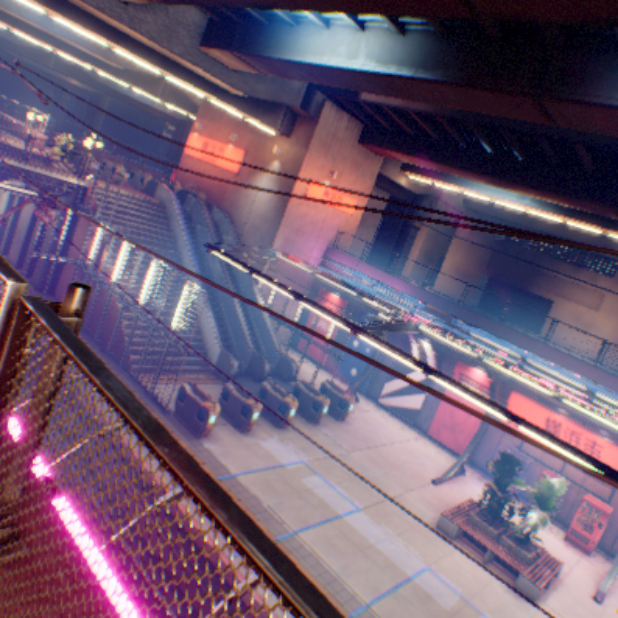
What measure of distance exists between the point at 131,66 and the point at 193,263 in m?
16.9

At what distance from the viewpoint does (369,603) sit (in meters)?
13.2

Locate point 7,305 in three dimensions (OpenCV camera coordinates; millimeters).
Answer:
(-1229, -18, 2281)

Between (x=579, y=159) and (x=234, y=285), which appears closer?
(x=579, y=159)

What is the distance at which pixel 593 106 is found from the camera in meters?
11.1

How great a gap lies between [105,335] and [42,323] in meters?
23.4

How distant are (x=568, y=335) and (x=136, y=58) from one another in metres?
37.0

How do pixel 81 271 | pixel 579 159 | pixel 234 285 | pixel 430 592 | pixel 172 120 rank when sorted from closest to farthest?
pixel 430 592, pixel 579 159, pixel 81 271, pixel 234 285, pixel 172 120

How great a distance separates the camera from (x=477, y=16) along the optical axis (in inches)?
375

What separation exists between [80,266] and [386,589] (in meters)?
20.3

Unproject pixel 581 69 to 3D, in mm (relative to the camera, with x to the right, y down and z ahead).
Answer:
(6720, -5910, 11246)

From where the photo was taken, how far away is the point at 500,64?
41.8 feet

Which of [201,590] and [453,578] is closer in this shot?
[201,590]

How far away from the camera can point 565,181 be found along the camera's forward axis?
21673 millimetres

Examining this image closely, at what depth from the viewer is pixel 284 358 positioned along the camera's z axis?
27341 mm

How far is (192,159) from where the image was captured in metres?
36.5

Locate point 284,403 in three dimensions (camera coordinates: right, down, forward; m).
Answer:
(-0.88, 3.97, 21.48)

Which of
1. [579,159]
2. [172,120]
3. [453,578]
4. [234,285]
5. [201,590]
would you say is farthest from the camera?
[172,120]

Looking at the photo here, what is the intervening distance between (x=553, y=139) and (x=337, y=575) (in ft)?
58.5

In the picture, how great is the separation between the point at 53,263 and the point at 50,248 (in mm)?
2646

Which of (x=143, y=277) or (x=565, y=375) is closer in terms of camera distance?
(x=565, y=375)

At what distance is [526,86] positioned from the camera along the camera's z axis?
39.9 feet

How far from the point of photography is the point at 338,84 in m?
19.1
